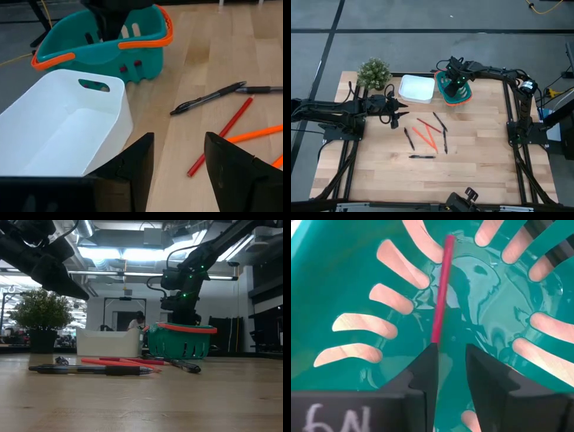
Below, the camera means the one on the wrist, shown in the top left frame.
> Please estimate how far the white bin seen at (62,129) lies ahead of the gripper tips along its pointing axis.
about 7.1 inches
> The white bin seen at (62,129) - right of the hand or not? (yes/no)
no
